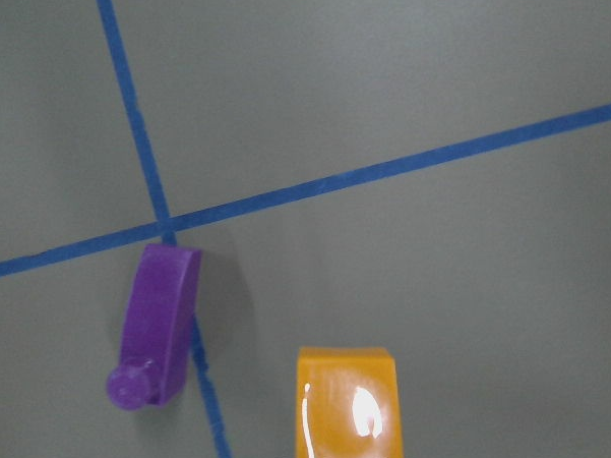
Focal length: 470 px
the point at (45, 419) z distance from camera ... 0.33 m
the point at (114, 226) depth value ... 0.32 m
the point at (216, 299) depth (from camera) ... 0.32 m
